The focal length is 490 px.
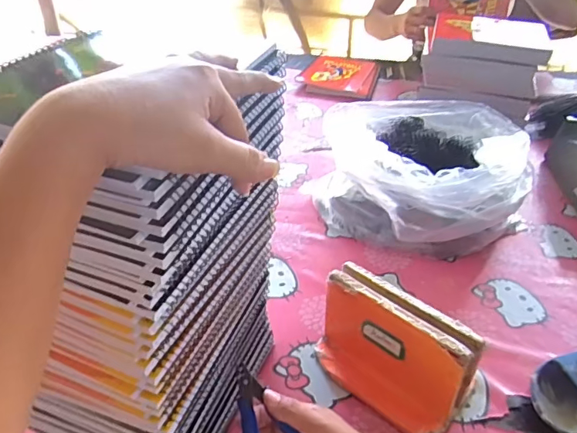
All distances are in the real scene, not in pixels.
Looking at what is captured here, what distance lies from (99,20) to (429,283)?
166.2 centimetres

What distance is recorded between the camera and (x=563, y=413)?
510mm

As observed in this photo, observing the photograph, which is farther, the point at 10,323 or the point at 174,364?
the point at 174,364

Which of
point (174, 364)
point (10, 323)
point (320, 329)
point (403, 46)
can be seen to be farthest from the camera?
point (403, 46)

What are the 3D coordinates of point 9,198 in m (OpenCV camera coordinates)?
(-0.117, -0.008, 0.210)

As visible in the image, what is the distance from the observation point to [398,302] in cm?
48.9

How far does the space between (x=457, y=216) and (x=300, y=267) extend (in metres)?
0.219

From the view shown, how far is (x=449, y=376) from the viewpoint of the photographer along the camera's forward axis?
0.460m

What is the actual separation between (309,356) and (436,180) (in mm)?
258

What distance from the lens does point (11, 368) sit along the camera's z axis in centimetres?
21.3

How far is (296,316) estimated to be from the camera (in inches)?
24.28

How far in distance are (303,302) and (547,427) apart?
29.5 cm

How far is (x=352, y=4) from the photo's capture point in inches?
71.94

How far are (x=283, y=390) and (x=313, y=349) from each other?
60 mm

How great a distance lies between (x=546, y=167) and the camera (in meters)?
0.899

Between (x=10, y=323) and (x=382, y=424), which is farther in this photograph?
(x=382, y=424)

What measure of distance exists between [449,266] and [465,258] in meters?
0.032

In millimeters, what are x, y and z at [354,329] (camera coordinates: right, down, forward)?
(69, 118, 521)

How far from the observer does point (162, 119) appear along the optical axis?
235 mm

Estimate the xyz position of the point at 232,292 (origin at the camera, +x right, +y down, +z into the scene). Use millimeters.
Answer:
(-48, 65, 426)

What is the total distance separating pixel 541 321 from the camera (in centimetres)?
61.5

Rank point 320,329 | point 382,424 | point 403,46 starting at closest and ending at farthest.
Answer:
point 382,424, point 320,329, point 403,46

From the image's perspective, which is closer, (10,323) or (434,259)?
(10,323)
